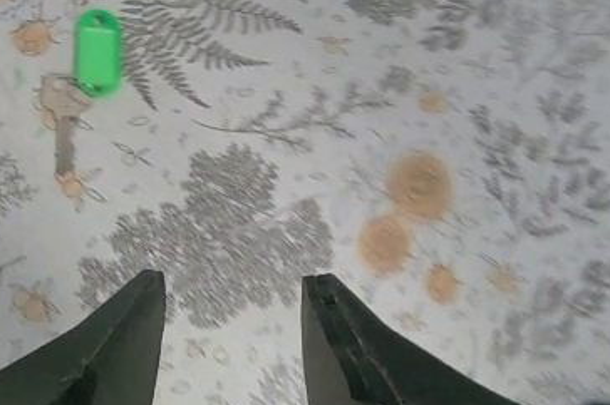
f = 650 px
Estimate how much forward motion is left before the fingertips come level with the green tag at (98, 37). -> 201 millimeters
Give me the side offset to the green tag at (98, 37), measured from the fingertips. -> left: 72 millimeters
